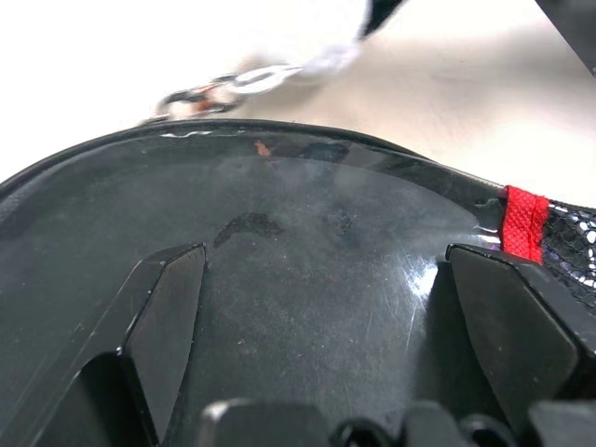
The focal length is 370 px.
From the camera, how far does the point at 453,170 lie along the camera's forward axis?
0.12 m

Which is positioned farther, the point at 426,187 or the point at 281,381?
the point at 426,187

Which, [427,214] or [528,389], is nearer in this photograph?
[528,389]

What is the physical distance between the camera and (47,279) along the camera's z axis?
0.10 meters

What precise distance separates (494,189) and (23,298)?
13.8 centimetres

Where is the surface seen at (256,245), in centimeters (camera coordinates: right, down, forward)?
(-1.2, 0.6, 11.0)

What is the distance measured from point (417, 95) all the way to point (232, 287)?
150 mm

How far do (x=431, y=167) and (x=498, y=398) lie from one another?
72mm

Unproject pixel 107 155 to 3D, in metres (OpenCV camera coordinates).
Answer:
(-0.065, -0.024, 0.125)

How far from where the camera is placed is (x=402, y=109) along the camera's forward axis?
0.19 metres

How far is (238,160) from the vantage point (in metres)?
0.13

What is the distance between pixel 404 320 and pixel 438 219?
1.41 inches

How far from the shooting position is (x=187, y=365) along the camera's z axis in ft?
0.29

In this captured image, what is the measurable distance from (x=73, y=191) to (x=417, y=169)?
0.371 feet

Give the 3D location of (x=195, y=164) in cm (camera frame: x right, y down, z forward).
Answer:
(-3.6, -2.1, 12.8)

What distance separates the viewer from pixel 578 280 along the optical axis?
0.10 metres

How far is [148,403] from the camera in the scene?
6.2 centimetres

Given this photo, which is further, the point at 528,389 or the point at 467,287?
the point at 467,287

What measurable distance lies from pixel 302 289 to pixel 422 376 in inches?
1.45

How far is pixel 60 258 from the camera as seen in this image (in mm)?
105

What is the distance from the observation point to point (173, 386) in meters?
0.08
